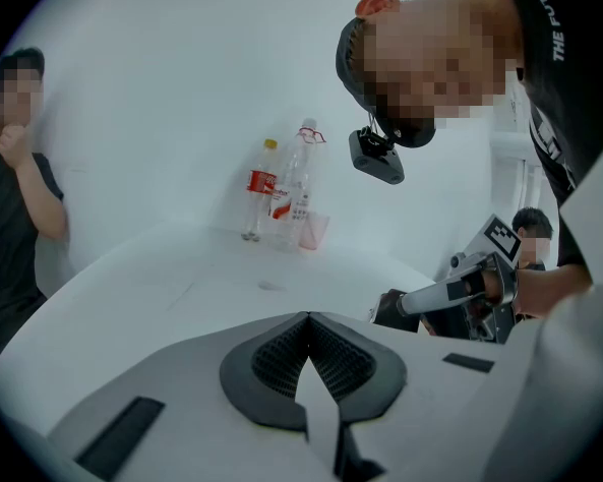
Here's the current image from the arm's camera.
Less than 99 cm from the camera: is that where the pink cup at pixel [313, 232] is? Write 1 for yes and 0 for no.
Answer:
1
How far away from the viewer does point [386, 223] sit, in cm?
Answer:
It's about 58.5 cm away.
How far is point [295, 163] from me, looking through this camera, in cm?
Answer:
That's 38.6 cm.
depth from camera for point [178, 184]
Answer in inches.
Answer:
It's 12.6 in away.
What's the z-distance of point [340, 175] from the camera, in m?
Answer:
Close to 0.456 m.
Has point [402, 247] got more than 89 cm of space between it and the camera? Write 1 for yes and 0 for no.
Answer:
0
